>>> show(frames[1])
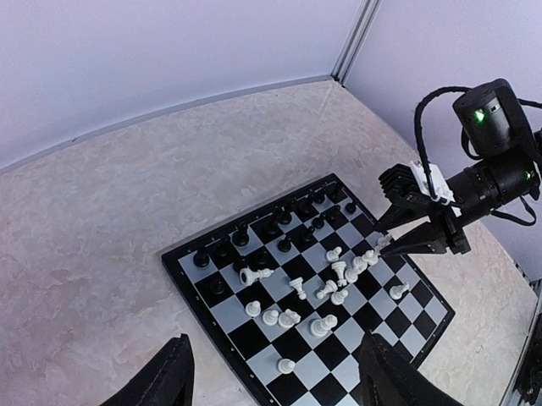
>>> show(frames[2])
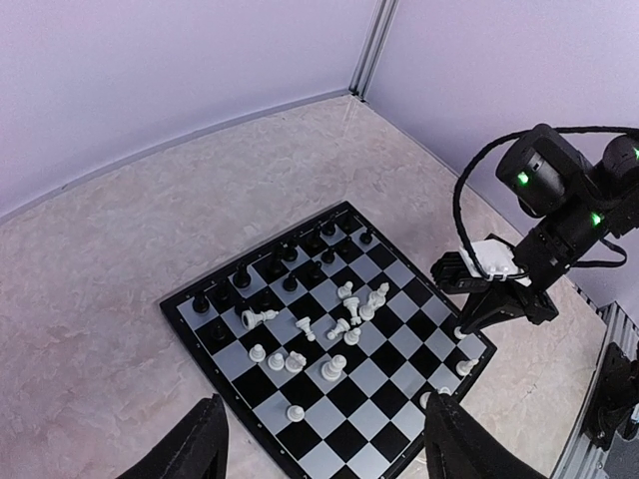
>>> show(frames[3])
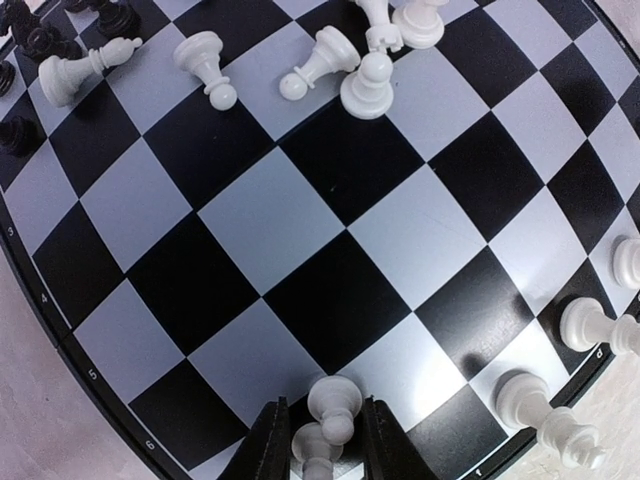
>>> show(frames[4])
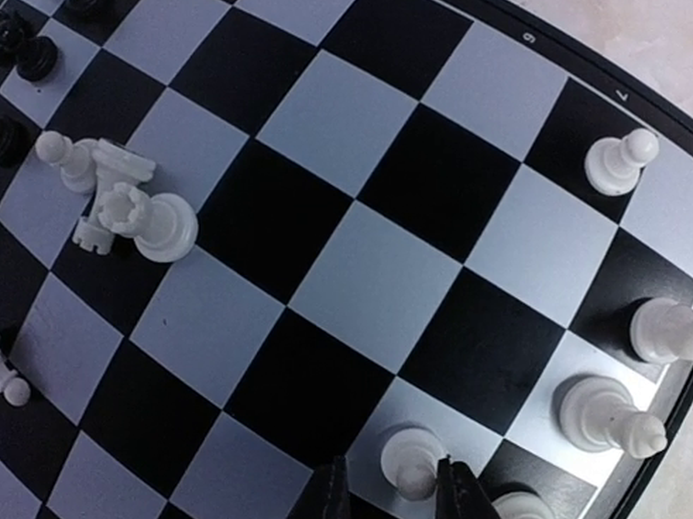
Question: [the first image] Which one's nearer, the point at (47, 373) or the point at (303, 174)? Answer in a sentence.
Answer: Of the two, the point at (47, 373) and the point at (303, 174), the one nearest the camera is the point at (47, 373).

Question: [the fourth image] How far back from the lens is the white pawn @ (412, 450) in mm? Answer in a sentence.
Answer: In camera coordinates, the white pawn @ (412, 450) has a depth of 113 millimetres.

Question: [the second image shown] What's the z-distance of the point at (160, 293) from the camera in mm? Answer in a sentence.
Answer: The point at (160, 293) is at a depth of 357 millimetres.

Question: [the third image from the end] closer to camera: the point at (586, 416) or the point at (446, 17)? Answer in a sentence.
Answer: Between the point at (586, 416) and the point at (446, 17), the one that comes first in depth is the point at (586, 416).

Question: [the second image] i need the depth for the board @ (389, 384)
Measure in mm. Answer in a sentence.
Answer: Measured from the camera, the board @ (389, 384) is 336 millimetres away.

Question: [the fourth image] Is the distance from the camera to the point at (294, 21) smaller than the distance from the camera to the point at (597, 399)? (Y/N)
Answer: N

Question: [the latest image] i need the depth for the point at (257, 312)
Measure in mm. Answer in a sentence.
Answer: The estimated depth of the point at (257, 312) from the camera is 123 millimetres.

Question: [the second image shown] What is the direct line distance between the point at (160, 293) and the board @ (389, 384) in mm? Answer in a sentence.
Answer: distance from the point at (160, 293) to the board @ (389, 384) is roughly 263 millimetres

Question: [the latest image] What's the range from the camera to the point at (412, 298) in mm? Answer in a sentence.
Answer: The point at (412, 298) lies at roughly 120 millimetres from the camera.

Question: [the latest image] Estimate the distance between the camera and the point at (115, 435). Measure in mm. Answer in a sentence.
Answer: The camera depth at the point at (115, 435) is 121 millimetres.

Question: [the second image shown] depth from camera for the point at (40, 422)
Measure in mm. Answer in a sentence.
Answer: The range from the camera to the point at (40, 422) is 235 millimetres.

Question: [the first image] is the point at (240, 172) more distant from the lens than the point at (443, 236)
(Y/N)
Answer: Y

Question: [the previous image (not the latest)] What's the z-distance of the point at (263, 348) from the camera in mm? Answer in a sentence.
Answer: The camera sees the point at (263, 348) at a depth of 101 millimetres.

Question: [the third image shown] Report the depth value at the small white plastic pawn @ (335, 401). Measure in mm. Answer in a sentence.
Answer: Along the camera's viewing axis, the small white plastic pawn @ (335, 401) is 90 millimetres out.

